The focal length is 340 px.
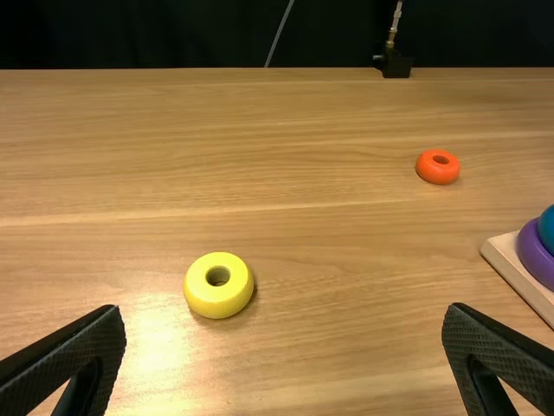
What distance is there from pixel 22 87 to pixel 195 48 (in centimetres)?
25.5

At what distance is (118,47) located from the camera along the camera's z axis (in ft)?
1.741

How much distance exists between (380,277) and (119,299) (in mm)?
192

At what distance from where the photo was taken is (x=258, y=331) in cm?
22.3

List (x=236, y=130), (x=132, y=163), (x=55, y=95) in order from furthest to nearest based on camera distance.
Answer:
(x=55, y=95), (x=236, y=130), (x=132, y=163)

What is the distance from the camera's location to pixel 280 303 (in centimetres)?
24.0

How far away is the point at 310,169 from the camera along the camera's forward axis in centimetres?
36.2

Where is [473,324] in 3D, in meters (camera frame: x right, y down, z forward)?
(0.041, 0.025, 0.071)

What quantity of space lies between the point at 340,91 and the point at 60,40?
43.7 cm

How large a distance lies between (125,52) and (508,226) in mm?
576

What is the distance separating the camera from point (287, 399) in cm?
19.3

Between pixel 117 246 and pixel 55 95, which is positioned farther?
pixel 55 95

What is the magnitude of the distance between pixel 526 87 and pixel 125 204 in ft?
2.118

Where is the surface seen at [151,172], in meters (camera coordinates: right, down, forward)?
(-0.132, -0.035, 0.347)

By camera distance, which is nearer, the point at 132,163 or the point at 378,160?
the point at 132,163

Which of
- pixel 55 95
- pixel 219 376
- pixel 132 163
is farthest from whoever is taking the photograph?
pixel 55 95

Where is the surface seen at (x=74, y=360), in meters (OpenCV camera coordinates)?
(-0.039, 0.029, 0.063)

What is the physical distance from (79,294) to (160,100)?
0.312m

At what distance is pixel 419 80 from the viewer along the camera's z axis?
56.4 cm

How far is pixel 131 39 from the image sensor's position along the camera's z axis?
1.728 feet

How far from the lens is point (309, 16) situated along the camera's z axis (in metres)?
0.542

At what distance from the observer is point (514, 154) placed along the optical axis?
15.84 inches
